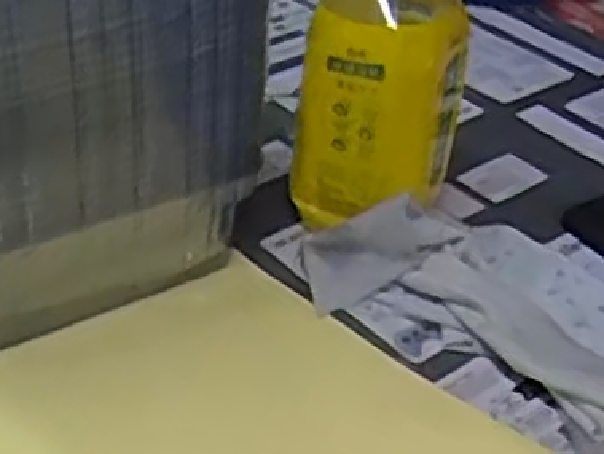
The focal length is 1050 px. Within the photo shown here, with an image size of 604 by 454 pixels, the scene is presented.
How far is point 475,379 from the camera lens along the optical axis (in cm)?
53.9

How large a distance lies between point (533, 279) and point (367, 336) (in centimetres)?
10.5

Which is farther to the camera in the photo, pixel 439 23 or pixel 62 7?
pixel 439 23

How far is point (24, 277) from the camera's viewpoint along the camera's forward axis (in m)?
0.510

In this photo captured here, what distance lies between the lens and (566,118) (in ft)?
2.511

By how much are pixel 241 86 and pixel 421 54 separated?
0.108 meters

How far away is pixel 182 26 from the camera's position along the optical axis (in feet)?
1.581

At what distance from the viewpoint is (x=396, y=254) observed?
589 mm

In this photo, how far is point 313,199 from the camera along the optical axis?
24.12 inches

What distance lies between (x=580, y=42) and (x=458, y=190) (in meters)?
0.272

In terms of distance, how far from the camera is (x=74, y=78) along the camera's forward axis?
1.522 ft

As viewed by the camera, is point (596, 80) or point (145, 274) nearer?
point (145, 274)

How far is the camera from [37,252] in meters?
0.505

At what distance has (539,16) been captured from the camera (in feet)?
2.983

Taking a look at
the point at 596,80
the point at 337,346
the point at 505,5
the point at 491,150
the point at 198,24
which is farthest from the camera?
the point at 505,5

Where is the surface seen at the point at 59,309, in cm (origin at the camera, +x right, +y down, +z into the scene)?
(-12.4, 4.2, 53.7)

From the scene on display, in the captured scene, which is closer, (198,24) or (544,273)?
(198,24)

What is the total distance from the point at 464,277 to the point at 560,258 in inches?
2.72

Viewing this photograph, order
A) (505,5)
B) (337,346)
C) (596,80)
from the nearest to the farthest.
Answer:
(337,346)
(596,80)
(505,5)

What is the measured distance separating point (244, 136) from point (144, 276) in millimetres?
91

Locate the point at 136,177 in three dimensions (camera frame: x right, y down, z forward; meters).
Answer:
(-0.083, -0.025, 0.522)

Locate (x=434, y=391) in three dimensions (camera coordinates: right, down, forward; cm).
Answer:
(6.6, 8.1, 53.2)

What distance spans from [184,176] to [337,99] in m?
0.093
